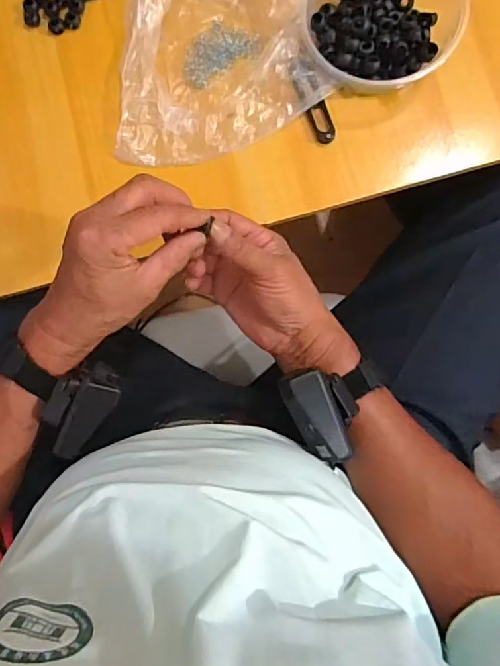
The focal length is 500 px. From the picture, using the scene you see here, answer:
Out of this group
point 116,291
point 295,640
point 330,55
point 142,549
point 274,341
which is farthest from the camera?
point 330,55

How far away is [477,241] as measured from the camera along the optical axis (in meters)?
0.51

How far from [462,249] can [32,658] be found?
1.553 feet

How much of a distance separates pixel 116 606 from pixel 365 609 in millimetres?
140

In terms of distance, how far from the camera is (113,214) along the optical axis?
0.34 metres

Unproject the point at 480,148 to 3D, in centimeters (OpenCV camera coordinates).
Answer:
(21.9, -17.9, 48.5)

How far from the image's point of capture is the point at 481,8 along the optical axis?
0.48 meters

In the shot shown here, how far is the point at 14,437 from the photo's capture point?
1.197 ft

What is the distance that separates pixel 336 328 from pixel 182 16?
1.202 ft

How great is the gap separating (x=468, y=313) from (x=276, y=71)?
0.30 m

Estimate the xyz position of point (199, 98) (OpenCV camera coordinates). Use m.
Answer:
(-0.052, -0.243, 0.494)

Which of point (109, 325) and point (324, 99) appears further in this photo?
point (324, 99)

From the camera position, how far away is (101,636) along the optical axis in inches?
9.88

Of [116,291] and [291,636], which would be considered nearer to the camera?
[291,636]

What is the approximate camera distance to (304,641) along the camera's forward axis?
0.832ft

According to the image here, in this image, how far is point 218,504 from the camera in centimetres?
31.1

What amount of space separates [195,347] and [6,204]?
26.5 centimetres

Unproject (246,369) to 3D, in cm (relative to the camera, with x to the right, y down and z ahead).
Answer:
(-0.6, 4.0, 60.0)

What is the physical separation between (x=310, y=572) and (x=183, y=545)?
7.3cm

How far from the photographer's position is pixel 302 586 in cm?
29.4

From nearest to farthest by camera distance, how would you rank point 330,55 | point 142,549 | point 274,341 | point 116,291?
point 142,549, point 116,291, point 274,341, point 330,55

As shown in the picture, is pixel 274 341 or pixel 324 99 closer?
pixel 274 341

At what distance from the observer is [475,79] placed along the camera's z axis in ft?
1.60
